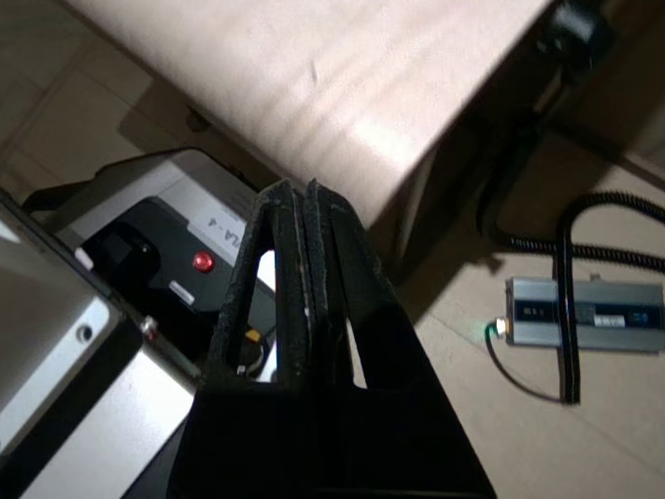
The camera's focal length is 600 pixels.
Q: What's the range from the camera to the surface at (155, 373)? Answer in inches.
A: 14.8
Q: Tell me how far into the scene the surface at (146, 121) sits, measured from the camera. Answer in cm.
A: 115.5
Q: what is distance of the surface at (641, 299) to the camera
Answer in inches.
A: 40.8
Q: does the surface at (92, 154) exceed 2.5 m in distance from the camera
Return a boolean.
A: False
